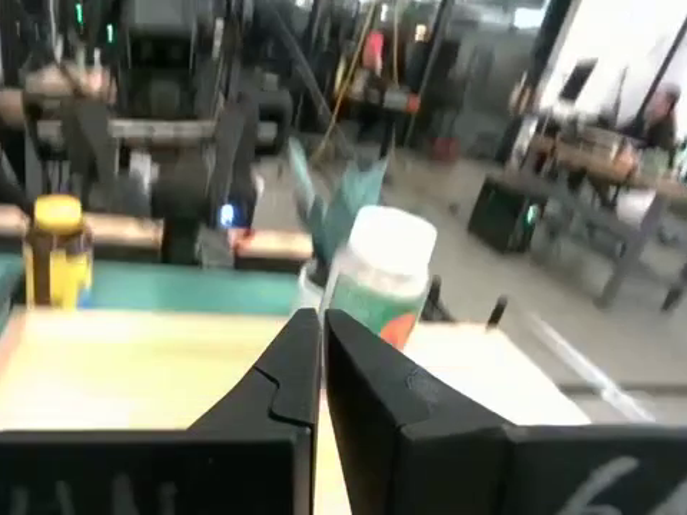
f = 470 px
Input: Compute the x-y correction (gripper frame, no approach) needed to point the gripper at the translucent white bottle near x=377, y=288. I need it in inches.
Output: The in-plane displacement from the gripper axis to the translucent white bottle near x=377, y=288 amounts to 1.7 in to the right and 2.5 in down.
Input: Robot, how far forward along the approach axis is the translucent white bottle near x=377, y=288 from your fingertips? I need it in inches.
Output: Counting only the direction the gripper points, the translucent white bottle near x=377, y=288 is ahead of the jaw tips by 6.5 in.
